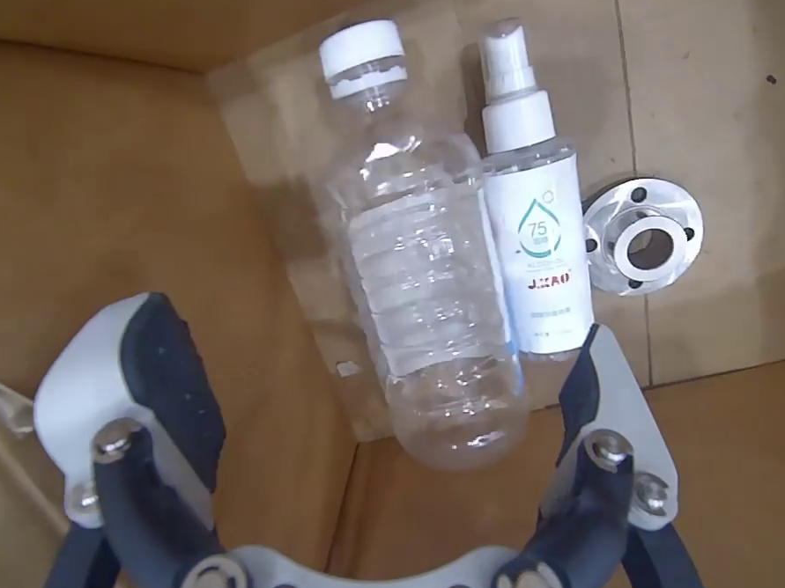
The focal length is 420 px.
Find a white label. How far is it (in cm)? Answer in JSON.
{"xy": [535, 206], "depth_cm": 16.6}
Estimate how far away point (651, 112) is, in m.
0.180
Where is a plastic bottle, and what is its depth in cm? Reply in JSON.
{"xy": [402, 196], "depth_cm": 15.3}
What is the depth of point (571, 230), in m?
0.171
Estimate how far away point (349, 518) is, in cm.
23.0
